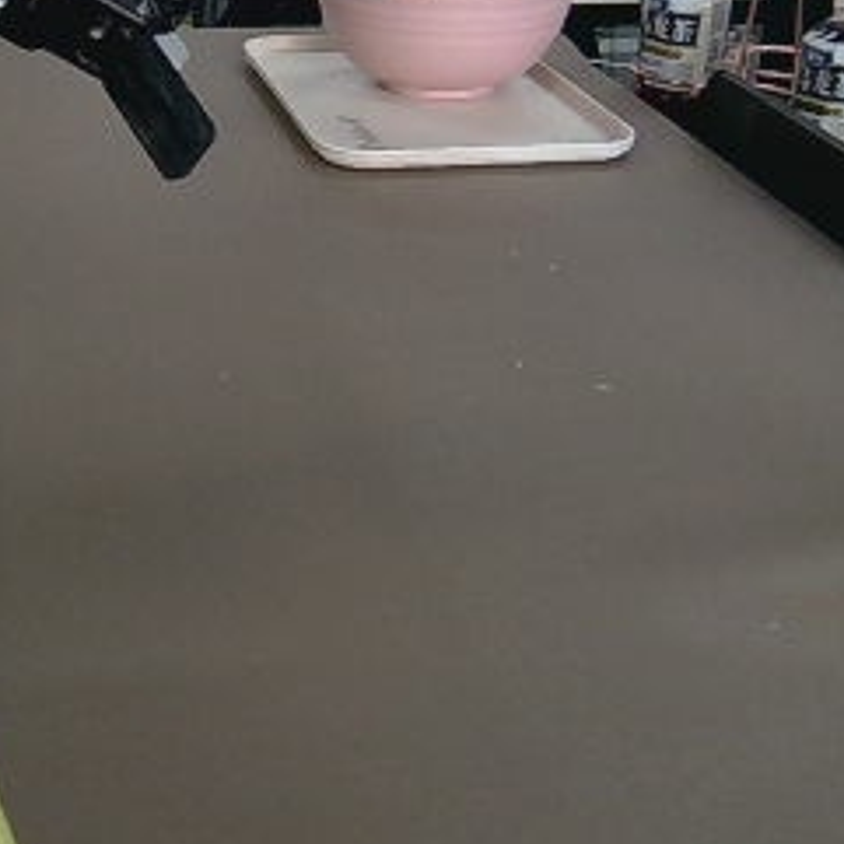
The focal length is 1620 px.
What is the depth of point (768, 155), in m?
1.030
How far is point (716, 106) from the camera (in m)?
1.114
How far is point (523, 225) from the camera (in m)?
0.956
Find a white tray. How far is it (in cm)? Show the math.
Location: (541, 120)
Endpoints: (275, 94), (633, 139)
Size in the image = sqrt((633 - 275)^2 + (139 - 94)^2) = 361 px
Actual size: about 25.9 cm
Depth = focal length * actual size / size in the image = 1620 * 25.9 / 361 = 116.2 cm
